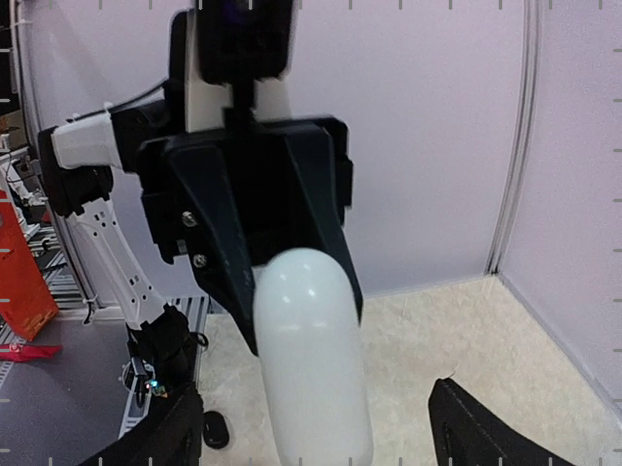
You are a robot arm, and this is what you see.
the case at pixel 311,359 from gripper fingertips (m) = 0.04
